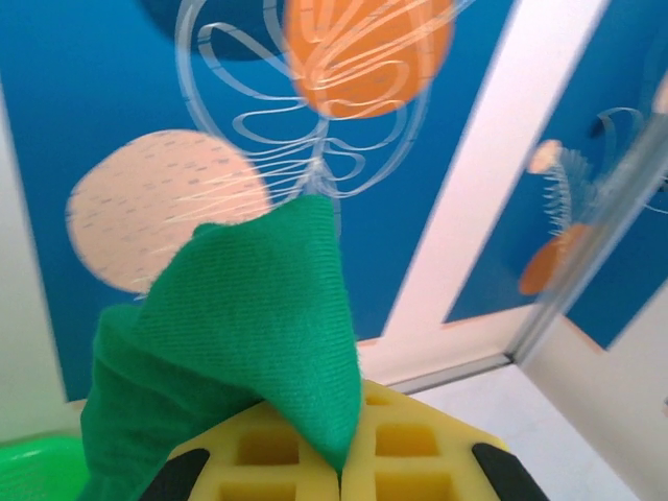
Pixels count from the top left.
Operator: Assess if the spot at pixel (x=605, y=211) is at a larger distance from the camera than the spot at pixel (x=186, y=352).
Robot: yes
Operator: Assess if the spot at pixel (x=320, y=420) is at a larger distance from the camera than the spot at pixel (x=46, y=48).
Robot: no
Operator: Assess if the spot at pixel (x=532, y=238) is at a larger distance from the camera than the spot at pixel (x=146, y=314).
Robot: yes
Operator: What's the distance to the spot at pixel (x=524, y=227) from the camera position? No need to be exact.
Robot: roughly 63 centimetres
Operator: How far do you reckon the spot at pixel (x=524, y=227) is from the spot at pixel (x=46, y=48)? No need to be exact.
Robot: roughly 61 centimetres
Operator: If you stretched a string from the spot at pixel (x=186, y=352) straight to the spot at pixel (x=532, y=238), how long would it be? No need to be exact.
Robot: roughly 69 centimetres
